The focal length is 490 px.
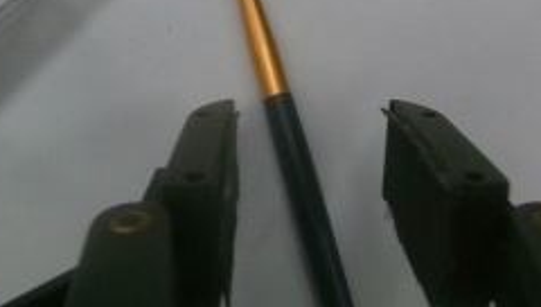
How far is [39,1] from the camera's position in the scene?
0.388 feet

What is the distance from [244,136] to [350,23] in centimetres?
4.3

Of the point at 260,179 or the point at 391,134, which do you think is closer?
the point at 391,134

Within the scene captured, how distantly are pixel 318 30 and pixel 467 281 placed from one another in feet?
0.250

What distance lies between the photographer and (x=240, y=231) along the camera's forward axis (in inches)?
4.69

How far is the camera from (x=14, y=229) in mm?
111

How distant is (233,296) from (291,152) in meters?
0.036

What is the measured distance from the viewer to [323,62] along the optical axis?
12.8 cm

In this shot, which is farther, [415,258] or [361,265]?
[361,265]

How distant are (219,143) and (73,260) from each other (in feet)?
0.178

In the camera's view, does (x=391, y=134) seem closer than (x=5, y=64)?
Yes

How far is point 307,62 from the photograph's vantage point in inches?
5.00

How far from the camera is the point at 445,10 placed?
135mm

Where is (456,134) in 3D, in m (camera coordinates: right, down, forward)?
(0.032, -0.003, 0.085)

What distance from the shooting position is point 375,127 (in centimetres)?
12.8

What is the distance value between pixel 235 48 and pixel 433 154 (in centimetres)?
6.3

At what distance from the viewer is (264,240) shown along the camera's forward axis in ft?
0.393

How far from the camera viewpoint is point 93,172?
0.115m

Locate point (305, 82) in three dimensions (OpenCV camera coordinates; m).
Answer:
(0.009, -0.019, 0.126)

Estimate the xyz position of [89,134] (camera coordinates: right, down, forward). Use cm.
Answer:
(-4.3, -0.5, 11.6)

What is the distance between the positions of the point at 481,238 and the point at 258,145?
2.43 inches
